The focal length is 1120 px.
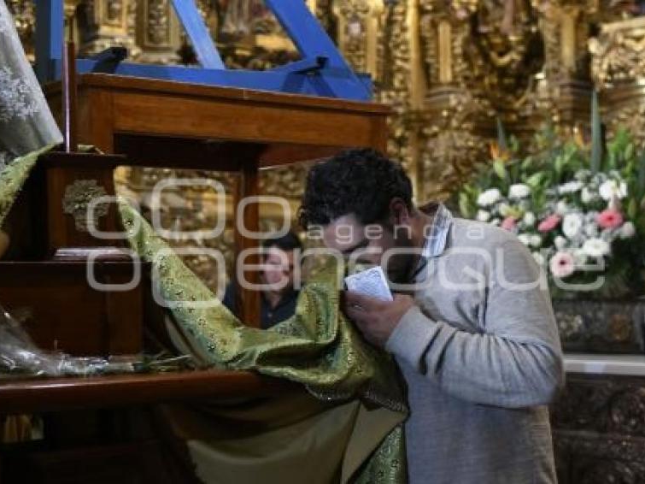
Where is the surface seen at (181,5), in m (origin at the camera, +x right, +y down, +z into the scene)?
(-0.28, -0.48, 2.27)

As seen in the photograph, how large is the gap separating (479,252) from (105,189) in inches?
22.8

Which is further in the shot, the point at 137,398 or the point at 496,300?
the point at 496,300

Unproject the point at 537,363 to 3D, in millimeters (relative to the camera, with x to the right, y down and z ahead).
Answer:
(307, 173, 1598)

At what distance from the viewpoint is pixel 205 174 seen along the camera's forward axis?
4.83 meters

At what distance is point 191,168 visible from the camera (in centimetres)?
245

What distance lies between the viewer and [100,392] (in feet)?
3.97

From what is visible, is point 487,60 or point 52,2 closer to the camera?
point 52,2

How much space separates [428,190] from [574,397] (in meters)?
2.41

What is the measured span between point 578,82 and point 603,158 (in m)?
2.20

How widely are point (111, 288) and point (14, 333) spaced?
0.15 meters

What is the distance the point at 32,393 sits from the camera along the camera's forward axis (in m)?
1.17

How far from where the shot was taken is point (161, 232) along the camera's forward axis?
4409 mm

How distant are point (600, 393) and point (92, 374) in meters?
2.33

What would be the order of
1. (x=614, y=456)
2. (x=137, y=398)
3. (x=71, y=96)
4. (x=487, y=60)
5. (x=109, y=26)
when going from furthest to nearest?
(x=487, y=60) → (x=109, y=26) → (x=614, y=456) → (x=71, y=96) → (x=137, y=398)

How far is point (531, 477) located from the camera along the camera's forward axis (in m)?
1.71

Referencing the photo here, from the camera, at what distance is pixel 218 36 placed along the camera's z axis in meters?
5.08

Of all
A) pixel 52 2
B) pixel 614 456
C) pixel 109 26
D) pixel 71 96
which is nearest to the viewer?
pixel 71 96

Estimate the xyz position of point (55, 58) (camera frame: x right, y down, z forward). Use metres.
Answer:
(-0.46, -0.31, 1.92)

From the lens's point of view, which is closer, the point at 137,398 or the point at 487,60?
the point at 137,398

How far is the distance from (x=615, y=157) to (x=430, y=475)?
7.86ft

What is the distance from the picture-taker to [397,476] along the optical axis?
5.47 ft

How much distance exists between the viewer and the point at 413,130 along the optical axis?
5.75m
